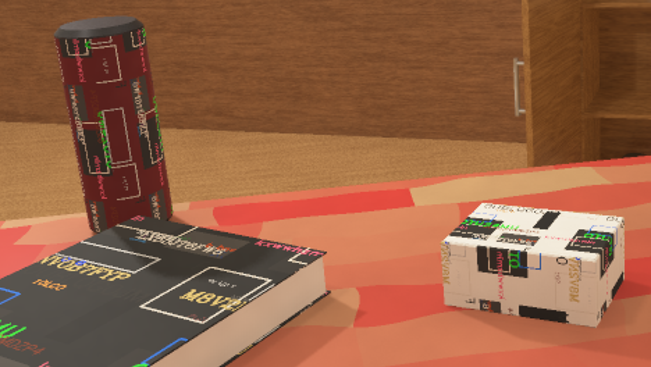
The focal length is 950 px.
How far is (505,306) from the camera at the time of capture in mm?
470

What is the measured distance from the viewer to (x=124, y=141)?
0.60 m

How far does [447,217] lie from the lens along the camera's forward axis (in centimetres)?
60.1

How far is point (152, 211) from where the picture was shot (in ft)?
2.05

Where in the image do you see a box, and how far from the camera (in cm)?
(534, 263), 45.3 cm

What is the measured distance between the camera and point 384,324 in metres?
0.48

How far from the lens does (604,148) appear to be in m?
2.34

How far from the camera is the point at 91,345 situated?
1.445 ft

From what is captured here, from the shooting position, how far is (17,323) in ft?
1.54

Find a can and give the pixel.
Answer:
[113,120]

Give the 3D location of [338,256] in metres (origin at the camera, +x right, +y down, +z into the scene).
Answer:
(0.008, 0.043, 0.562)
